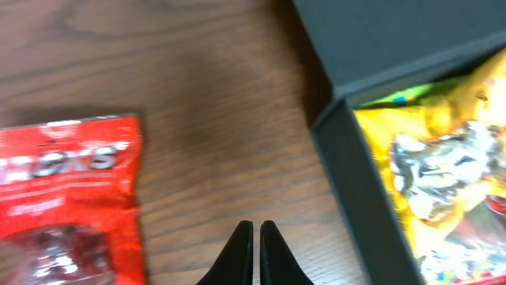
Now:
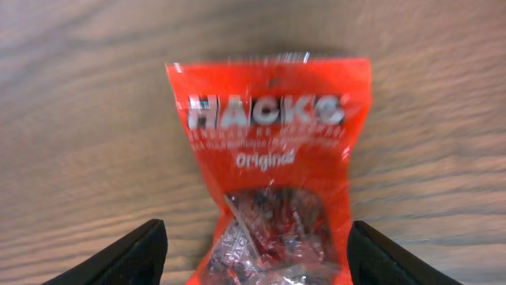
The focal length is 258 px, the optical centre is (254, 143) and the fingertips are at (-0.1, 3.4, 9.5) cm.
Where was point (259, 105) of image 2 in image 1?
[40, 162]
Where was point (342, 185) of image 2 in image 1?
[124, 213]
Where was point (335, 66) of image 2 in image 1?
[104, 126]
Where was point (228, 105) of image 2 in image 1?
[12, 165]
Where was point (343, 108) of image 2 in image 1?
[115, 156]
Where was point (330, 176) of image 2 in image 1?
[106, 209]
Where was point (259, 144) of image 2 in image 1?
[36, 194]
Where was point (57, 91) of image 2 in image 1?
out of view
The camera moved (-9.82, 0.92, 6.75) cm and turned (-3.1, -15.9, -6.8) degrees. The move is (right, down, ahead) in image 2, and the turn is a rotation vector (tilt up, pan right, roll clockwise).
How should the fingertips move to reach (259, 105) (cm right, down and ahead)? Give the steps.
Same point in image 1: (40, 162)
Lens distortion: small
Corrected for the turn = (40, 162) rotated by (3.1, 15.9, 6.8) degrees = (140, 128)
Parallax in x = 140 - 259 = -119 px
Pixels from centre = 140 - 254 = -114 px
Depth = (focal length × move right - pixels from centre × move ahead) / parallax = (258 × (-9.82) - (-114) × 6.75) / (-119) = (-2533.56 - (-769.5)) / (-119) = -1764.06 / (-119) = 14.8 cm
Right of the camera = (x - centre x) × depth / focal length = (259 - 254) × 14.8 / 258 = 0.3 cm
Down from the camera = (y - centre y) × depth / focal length = (105 - 143) × 14.8 / 258 = -2.2 cm
Offset = (right, down, depth) - fingertips = (0.3, -2.2, 14.8) - (-0.1, 3.4, 9.5) = (0.4, -5.6, 5.3) cm
Between the fingers? no
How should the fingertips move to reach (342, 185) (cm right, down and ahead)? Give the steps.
Same point in image 1: (124, 213)
Lens distortion: small
Corrected for the turn = (124, 213) rotated by (3.1, 15.9, 6.8) degrees = (200, 182)
Parallax in x = 200 - 342 = -142 px
Pixels from centre = 200 - 254 = -54 px
Depth = (focal length × move right - pixels from centre × move ahead) / parallax = (258 × (-9.82) - (-54) × 6.75) / (-142) = (-2533.56 - (-364.5)) / (-142) = -2169.06 / (-142) = 15.3 cm
Right of the camera = (x - centre x) × depth / focal length = (342 - 254) × 15.3 / 258 = 5.2 cm
Down from the camera = (y - centre y) × depth / focal length = (185 - 143) × 15.3 / 258 = 2.5 cm
Offset = (right, down, depth) - fingertips = (5.2, 2.5, 15.3) - (-0.1, 3.4, 9.5) = (5.3, -0.9, 5.8) cm
Between the fingers? no
